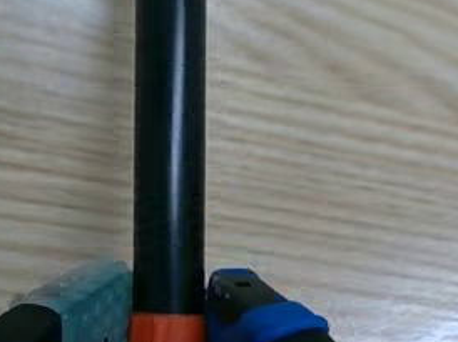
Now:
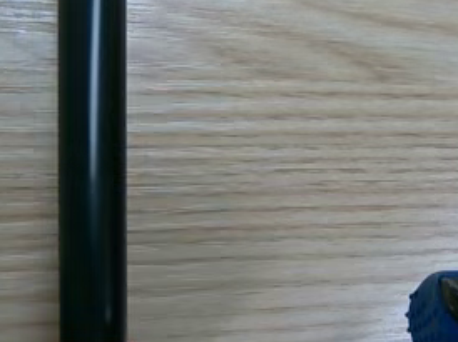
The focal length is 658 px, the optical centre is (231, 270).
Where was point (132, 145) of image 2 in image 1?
[241, 140]
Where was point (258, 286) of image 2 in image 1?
[322, 288]
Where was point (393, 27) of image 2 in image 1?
out of view
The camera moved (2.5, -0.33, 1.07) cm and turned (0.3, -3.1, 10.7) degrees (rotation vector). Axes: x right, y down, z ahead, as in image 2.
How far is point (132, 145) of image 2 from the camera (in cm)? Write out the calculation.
Same point in image 1: (241, 140)
Lens distortion: small
Corrected for the turn = (241, 140) rotated by (-0.3, 3.1, -10.7) degrees = (252, 140)
Disparity in x = 252 - 132 = 120 px
Pixels from centre = 252 - 231 = 21 px
Depth = (focal length * move right - pixels from centre * move ahead) / disparity = (658 * 2.5 - 21 * 1.07) / 120 = (1645 - 22.47) / 120 = 1622.53 / 120 = 13.5 cm
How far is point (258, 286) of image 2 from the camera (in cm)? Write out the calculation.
Same point in image 1: (322, 288)
Lens distortion: small
Corrected for the turn = (322, 288) rotated by (-0.3, 3.1, -10.7) degrees = (361, 271)
Disparity in x = 361 - 258 = 103 px
Pixels from centre = 361 - 231 = 130 px
Depth = (focal length * move right - pixels from centre * move ahead) / disparity = (658 * 2.5 - 130 * 1.07) / 103 = (1645 - 139.1) / 103 = 1505.9 / 103 = 14.6 cm
